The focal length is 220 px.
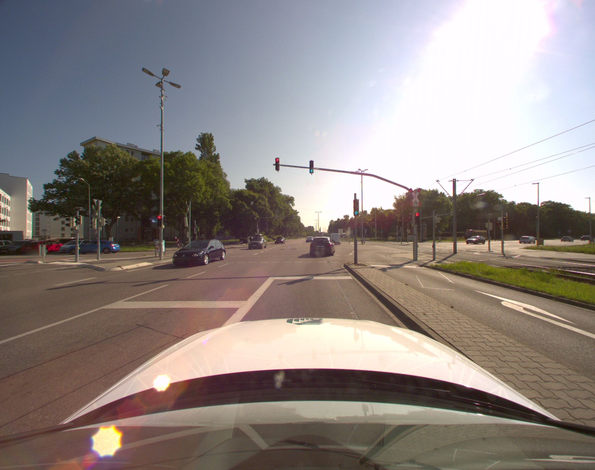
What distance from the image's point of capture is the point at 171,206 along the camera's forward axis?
43.8 meters

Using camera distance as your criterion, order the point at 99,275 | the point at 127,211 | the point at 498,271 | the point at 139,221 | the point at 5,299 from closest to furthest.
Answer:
the point at 5,299 → the point at 498,271 → the point at 99,275 → the point at 127,211 → the point at 139,221

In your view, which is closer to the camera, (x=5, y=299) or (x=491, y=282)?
(x=5, y=299)

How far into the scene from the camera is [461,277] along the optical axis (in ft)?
27.5

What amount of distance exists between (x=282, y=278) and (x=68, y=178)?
4996cm

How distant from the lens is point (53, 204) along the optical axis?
3562 cm

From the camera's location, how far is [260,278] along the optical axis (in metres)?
8.15

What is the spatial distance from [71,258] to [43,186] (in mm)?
29233

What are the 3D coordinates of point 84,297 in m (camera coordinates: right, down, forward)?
(-5.83, 1.68, 5.99)

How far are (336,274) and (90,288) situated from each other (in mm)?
8173

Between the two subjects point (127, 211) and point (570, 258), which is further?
point (127, 211)

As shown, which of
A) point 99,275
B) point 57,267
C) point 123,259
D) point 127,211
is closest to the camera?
point 99,275

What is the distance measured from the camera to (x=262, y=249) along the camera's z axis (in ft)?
88.5

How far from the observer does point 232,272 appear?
9.62 meters

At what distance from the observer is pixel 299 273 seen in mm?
8875

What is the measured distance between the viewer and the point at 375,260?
46.0 ft

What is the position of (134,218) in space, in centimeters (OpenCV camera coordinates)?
(-3530, -323, 4694)

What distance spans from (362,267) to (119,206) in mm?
43010

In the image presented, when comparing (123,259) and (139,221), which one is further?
(139,221)

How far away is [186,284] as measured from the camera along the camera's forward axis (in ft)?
23.6

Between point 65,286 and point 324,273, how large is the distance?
8.95 meters

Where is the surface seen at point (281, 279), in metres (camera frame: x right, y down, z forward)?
(-0.71, 1.58, 7.85)

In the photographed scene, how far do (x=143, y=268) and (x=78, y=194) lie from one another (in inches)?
1390
